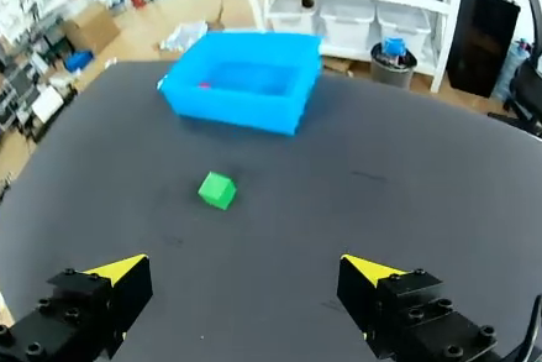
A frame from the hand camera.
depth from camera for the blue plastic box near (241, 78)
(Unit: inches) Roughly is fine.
18 in

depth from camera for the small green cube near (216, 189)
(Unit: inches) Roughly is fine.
12 in

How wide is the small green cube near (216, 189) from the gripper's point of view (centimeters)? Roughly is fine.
4 cm

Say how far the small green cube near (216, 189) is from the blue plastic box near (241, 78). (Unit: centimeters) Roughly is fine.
24 cm

